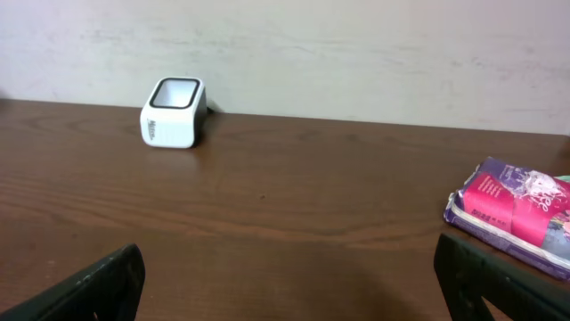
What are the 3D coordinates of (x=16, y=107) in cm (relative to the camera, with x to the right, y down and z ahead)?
(-55.9, -10.9, 60.2)

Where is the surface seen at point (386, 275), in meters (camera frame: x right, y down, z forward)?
(0.105, 0.117, 0.288)

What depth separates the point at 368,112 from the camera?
60.0 centimetres

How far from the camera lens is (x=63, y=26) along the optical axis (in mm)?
544

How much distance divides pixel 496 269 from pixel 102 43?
678 millimetres

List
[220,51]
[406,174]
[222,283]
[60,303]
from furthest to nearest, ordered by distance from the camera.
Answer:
[220,51], [406,174], [222,283], [60,303]

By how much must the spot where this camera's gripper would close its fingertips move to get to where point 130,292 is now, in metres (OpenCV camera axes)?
(-0.045, 0.005, -0.010)

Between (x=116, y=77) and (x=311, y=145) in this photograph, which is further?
(x=116, y=77)

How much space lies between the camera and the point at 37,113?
1.905ft

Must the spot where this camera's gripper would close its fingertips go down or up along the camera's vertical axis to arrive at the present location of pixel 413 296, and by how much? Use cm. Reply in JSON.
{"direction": "down", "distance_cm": 9.4}

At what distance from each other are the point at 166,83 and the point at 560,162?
2.305ft

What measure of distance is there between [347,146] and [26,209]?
46.9 cm

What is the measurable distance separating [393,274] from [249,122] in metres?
0.395

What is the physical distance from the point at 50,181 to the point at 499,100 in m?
0.784

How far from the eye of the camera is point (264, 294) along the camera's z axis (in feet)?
0.870

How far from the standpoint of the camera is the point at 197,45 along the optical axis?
547mm

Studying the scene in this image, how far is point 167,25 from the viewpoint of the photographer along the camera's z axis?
531 mm

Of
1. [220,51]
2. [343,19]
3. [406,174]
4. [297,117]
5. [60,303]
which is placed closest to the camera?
[60,303]

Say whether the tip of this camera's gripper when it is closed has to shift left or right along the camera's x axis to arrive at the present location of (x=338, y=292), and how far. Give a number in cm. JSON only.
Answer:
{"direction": "right", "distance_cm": 5.3}

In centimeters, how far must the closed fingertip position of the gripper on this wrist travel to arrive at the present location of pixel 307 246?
23.2

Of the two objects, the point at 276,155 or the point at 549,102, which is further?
the point at 549,102

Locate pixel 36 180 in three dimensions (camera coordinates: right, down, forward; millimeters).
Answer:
(-339, 29, 395)

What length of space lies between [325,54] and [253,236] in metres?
0.373

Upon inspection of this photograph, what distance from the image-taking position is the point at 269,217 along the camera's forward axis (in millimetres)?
355

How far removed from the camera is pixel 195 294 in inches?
10.32

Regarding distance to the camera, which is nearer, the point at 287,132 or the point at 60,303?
the point at 60,303

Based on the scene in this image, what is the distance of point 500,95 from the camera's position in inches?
22.17
